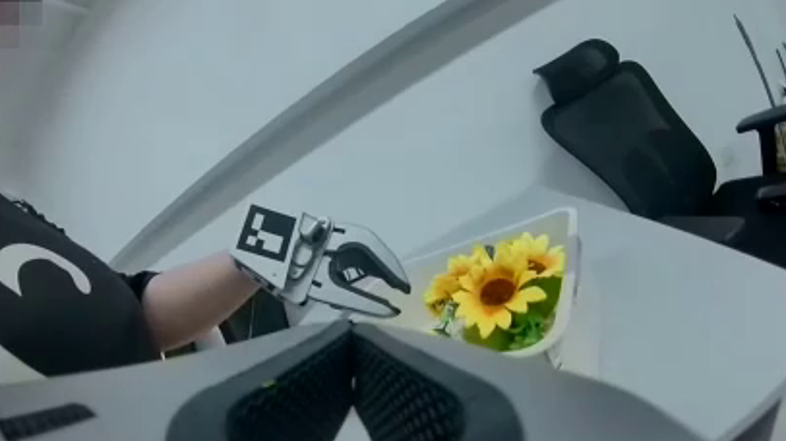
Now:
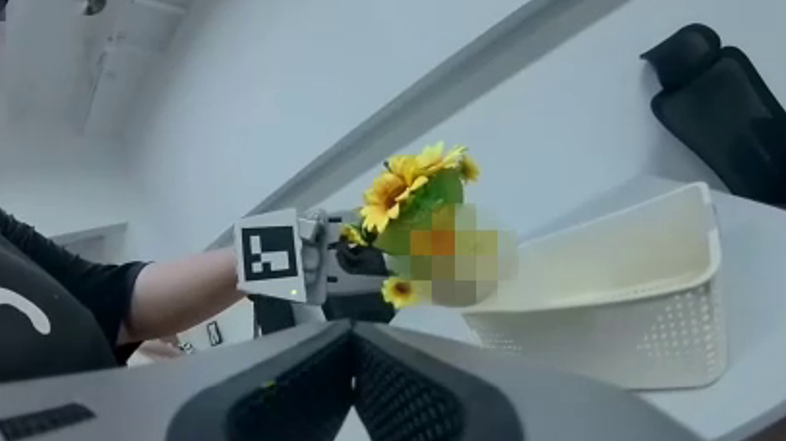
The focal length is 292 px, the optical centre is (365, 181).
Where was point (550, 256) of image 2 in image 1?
[418, 279]
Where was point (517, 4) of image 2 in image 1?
[411, 18]
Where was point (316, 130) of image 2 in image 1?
[208, 142]
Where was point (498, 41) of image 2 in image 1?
[393, 54]
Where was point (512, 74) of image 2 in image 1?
[405, 87]
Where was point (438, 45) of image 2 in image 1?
[330, 56]
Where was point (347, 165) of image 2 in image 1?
[242, 179]
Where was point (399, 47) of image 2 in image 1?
[292, 57]
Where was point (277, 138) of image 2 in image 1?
[170, 150]
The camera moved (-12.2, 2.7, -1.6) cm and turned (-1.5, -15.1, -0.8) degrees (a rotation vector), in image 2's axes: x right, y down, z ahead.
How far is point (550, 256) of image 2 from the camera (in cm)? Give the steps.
Match in image 1: (418, 279)
Lens distortion: too large to triangulate
Depth by eye ≈ 48.2 cm
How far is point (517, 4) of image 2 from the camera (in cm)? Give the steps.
Match in image 1: (411, 18)
Lens distortion: too large to triangulate
Depth by eye ≈ 83.9 cm
